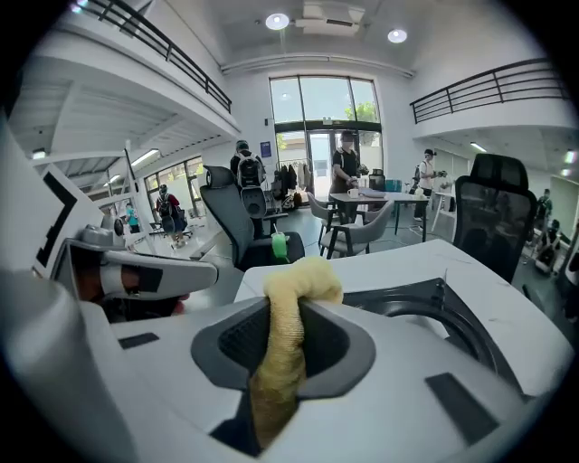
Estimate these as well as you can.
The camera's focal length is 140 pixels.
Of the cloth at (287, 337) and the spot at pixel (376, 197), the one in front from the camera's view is the cloth at (287, 337).
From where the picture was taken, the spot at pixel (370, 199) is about 1.3 m away.
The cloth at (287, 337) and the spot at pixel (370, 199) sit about 1.5 m from each other.
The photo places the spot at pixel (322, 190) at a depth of 4.1 m.
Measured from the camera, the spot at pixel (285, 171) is 3.7 m away.
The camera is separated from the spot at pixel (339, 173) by 1.9 m.
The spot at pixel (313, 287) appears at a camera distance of 0.1 m.
